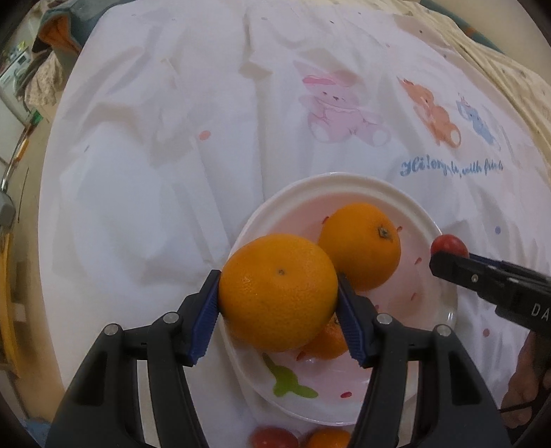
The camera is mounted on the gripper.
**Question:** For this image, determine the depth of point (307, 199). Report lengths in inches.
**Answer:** ~6 in

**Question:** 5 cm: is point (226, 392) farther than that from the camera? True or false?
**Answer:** True

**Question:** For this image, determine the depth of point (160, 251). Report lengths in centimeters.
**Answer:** ~14 cm

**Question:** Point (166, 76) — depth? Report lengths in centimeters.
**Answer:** ~20 cm

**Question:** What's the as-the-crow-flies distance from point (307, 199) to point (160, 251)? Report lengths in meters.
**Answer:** ~0.12 m

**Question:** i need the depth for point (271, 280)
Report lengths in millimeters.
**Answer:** ~91 mm

